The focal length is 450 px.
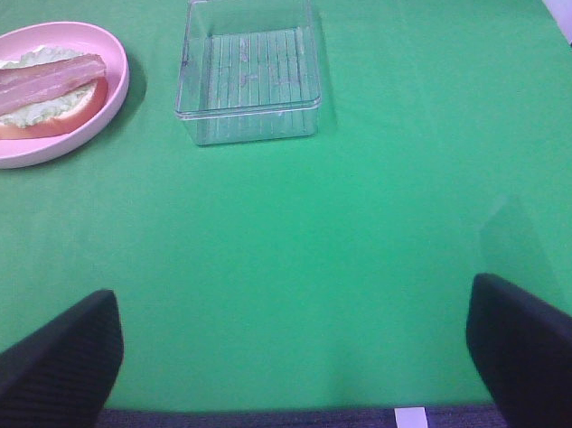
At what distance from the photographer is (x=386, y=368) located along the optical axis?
1.032ft

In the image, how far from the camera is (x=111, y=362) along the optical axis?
115 mm

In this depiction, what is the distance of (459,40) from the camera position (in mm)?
485

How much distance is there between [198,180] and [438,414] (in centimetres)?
26.6

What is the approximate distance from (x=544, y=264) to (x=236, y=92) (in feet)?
1.061

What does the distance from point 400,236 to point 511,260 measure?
8.2 centimetres

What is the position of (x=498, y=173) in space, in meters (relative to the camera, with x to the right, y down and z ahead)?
(0.183, -0.035, 0.391)

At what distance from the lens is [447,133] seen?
1.375 feet

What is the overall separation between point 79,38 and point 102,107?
0.117 metres

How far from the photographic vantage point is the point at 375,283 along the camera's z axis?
1.140ft

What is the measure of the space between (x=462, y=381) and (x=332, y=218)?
152 millimetres

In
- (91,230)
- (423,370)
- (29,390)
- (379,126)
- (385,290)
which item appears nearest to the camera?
(29,390)

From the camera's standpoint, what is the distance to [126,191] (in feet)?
1.354

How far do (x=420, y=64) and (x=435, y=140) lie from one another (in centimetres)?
10.4

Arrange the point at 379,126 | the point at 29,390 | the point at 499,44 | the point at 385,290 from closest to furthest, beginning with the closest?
the point at 29,390 < the point at 385,290 < the point at 379,126 < the point at 499,44

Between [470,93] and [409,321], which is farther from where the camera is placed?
[470,93]

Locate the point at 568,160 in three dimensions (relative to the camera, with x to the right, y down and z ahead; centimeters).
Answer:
(24.4, -4.7, 39.2)

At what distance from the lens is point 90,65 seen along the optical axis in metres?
0.460

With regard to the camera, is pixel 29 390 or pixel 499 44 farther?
pixel 499 44

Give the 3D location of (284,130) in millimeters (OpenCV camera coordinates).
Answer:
(-2, -79, 424)

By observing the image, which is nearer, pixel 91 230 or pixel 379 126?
pixel 91 230

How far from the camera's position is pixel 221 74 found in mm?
490

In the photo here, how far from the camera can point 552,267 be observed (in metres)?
0.343
